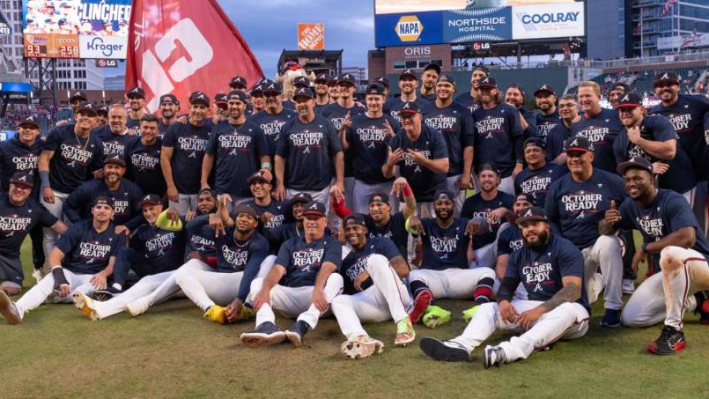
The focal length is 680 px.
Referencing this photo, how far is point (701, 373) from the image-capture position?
15.7ft

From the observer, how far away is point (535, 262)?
5.87 metres

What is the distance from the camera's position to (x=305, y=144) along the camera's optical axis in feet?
26.3

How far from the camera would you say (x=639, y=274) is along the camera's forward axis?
325 inches

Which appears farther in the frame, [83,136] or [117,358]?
[83,136]

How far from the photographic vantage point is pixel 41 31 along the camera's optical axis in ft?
174

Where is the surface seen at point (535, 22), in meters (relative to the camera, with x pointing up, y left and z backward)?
(12.28, -12.60, -47.48)

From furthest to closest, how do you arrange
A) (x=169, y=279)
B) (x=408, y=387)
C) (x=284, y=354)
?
1. (x=169, y=279)
2. (x=284, y=354)
3. (x=408, y=387)

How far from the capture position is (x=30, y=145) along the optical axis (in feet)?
28.0

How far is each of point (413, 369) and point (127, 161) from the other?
517 centimetres

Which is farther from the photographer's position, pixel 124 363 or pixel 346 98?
pixel 346 98

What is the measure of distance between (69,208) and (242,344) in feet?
12.4

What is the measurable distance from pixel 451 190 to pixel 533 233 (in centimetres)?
262

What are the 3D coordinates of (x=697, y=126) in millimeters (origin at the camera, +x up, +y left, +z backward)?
(756, -3553, -7075)

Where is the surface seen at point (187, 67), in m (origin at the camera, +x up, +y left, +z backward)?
(2.23, 2.83, -11.44)

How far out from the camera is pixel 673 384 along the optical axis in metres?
4.57

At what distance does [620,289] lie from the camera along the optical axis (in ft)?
20.3

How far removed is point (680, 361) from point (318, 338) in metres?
2.90

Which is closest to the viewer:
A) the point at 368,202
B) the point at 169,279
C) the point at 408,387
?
the point at 408,387

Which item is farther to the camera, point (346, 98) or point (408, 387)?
point (346, 98)

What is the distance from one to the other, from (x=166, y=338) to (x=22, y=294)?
9.75ft

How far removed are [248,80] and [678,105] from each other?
284 inches

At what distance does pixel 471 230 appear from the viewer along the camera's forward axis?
23.9 ft
